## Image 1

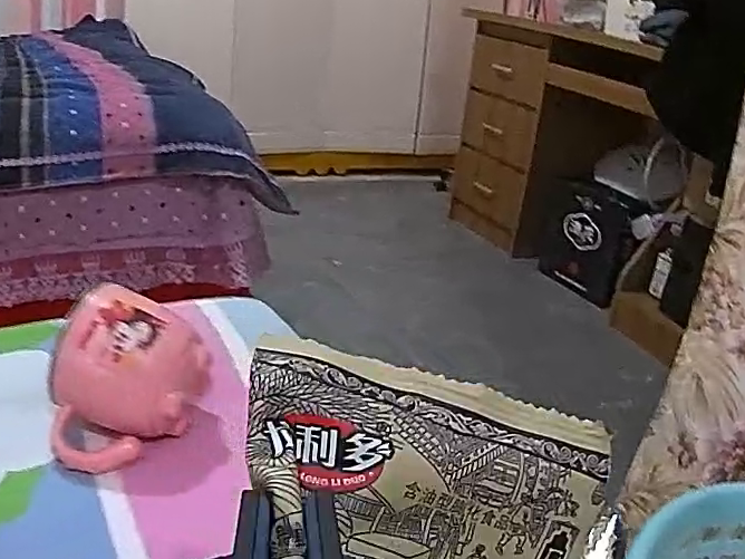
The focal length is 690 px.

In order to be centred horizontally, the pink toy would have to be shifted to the right.
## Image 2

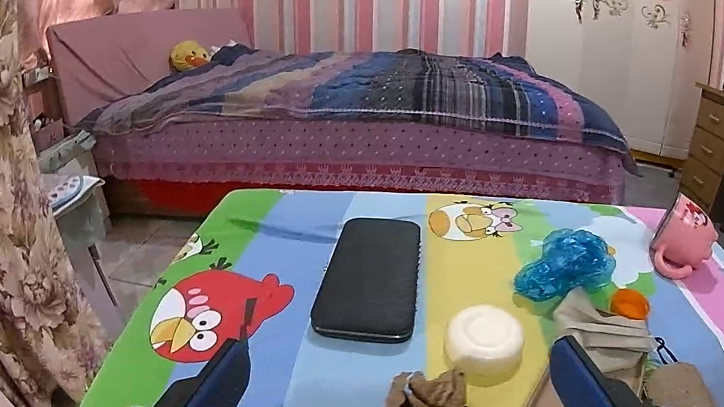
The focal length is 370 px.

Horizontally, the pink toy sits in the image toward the right.
